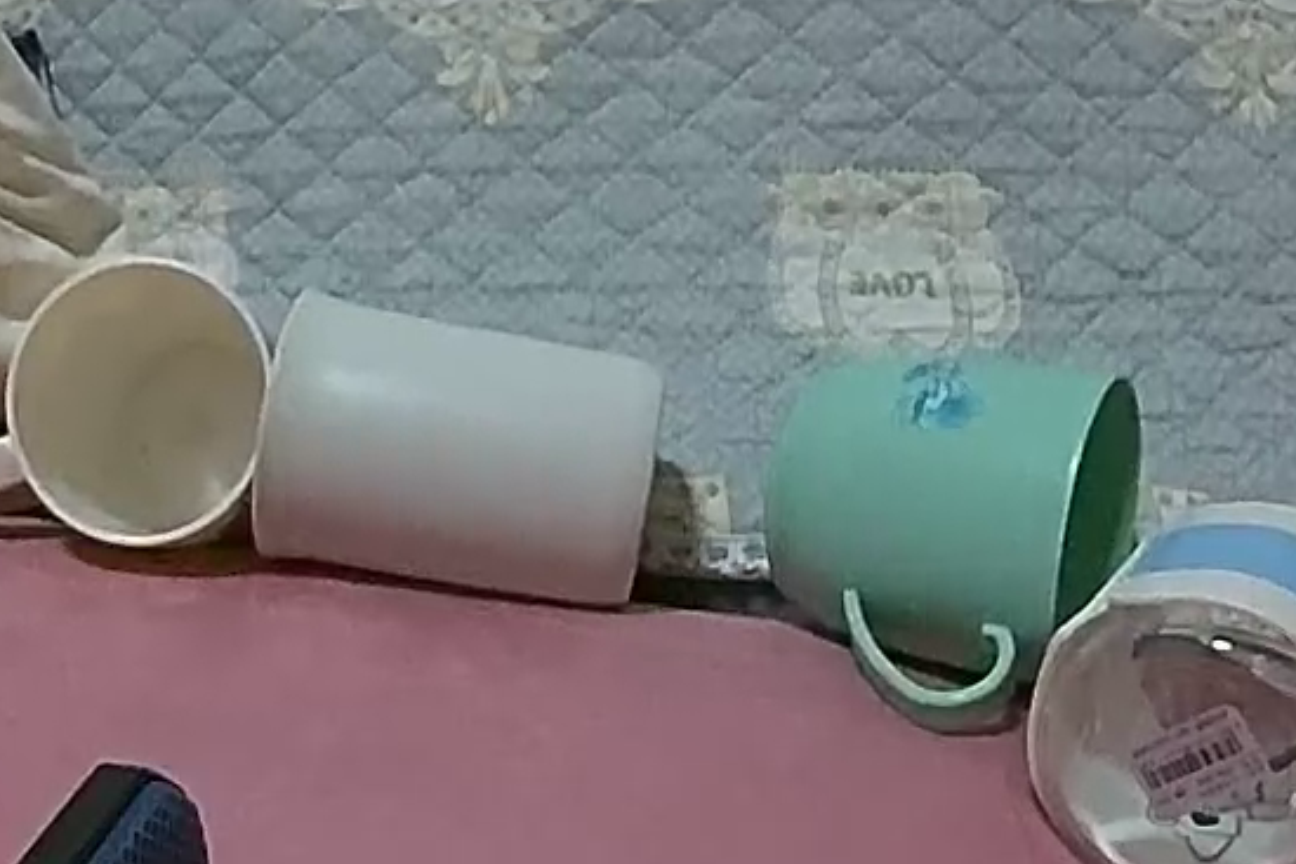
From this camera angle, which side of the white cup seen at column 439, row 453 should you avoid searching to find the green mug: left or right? Left.
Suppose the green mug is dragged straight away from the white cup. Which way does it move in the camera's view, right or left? Right.
